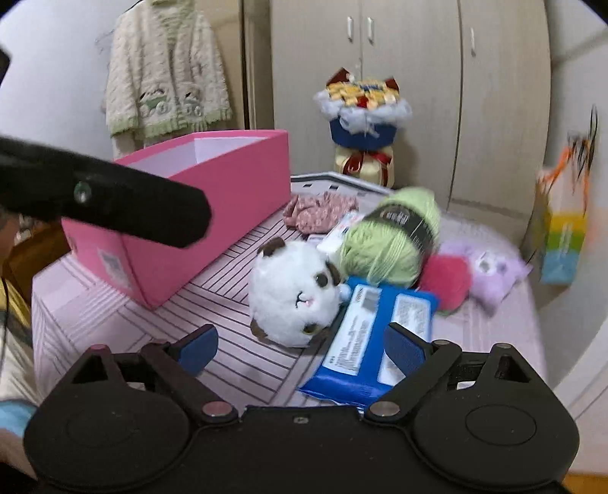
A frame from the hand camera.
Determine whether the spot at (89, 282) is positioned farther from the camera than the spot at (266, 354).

Yes.

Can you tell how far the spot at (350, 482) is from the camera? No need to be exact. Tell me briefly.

Estimated at 0.04m.

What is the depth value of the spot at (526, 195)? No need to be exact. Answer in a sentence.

I'd say 0.77m.

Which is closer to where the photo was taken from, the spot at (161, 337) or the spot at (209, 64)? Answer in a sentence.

The spot at (161, 337) is closer.

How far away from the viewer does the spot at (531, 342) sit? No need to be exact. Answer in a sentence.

It's roughly 0.20m from the lens.

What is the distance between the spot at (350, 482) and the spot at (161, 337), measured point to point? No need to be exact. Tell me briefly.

Approximately 0.22m.

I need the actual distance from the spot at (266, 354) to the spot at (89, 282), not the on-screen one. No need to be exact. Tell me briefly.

Approximately 0.25m.

